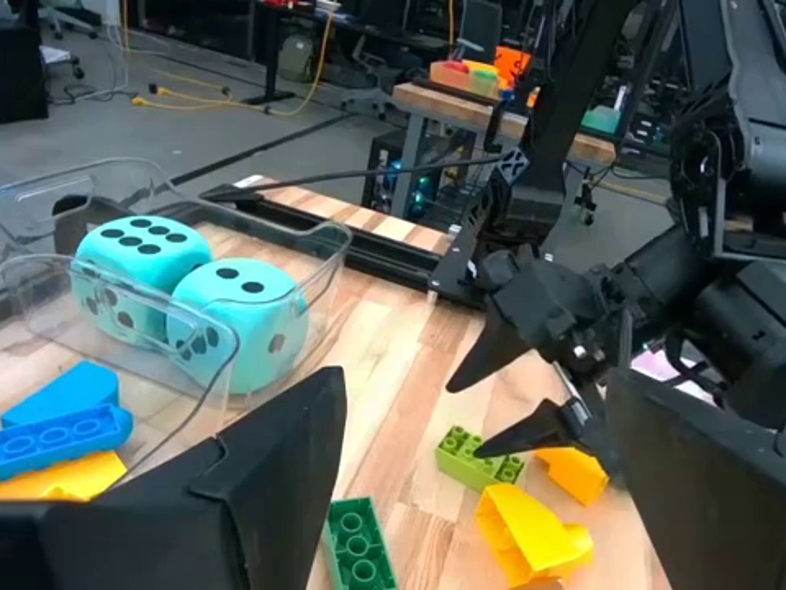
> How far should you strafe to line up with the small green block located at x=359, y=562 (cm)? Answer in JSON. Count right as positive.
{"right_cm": -5.4}
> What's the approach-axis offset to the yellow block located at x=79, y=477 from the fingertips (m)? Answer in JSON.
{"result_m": 0.147}
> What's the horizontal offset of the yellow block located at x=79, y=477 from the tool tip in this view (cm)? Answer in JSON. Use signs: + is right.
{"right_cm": -21.1}
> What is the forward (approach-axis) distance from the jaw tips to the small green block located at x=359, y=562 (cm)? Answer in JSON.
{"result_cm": 13.7}
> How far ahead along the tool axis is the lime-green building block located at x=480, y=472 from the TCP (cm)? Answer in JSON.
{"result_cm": 22.4}
